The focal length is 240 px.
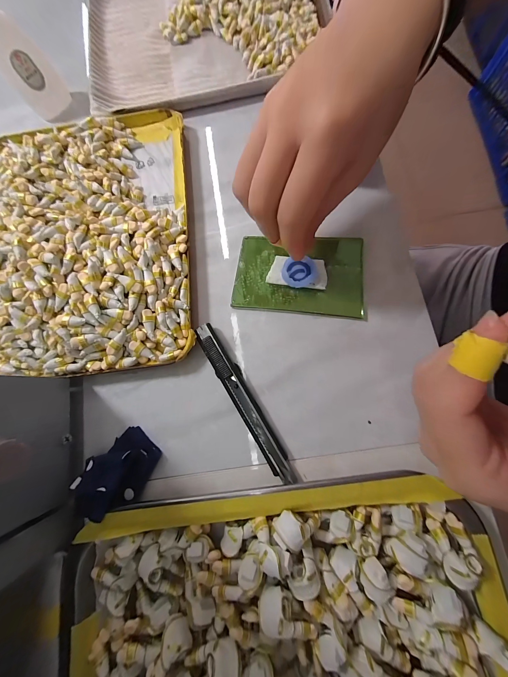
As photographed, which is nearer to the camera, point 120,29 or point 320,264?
point 320,264

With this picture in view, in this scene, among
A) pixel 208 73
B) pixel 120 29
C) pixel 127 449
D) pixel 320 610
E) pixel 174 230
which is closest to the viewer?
pixel 320 610

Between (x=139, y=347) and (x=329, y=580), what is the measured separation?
196mm

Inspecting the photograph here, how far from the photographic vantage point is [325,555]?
0.493ft

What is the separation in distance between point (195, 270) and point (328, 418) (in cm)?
16.5

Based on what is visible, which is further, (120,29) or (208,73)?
(120,29)

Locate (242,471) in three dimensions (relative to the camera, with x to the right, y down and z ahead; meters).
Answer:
(-0.008, 0.098, 0.174)

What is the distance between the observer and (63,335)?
177mm

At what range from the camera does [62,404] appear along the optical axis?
0.186 metres

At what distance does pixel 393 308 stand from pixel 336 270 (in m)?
0.054

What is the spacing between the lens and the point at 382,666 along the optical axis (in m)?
0.130

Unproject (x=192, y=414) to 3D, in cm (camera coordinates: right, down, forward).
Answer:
(-4.8, 6.0, 18.7)

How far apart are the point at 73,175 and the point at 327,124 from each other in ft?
0.748

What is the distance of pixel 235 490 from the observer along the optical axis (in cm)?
15.8

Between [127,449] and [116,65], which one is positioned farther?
[116,65]

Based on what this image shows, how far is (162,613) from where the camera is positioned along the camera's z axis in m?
0.146

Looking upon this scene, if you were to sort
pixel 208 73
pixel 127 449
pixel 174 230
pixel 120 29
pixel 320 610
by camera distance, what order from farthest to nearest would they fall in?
pixel 120 29 > pixel 208 73 > pixel 174 230 > pixel 127 449 > pixel 320 610

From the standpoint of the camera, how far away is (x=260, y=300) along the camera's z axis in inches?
7.67

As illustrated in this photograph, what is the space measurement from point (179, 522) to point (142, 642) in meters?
0.067

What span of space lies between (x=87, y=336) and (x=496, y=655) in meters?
0.302

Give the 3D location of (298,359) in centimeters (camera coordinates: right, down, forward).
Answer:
(3.5, 1.6, 18.9)

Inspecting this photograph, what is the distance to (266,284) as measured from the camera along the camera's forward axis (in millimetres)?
196

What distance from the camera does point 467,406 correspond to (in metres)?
0.096
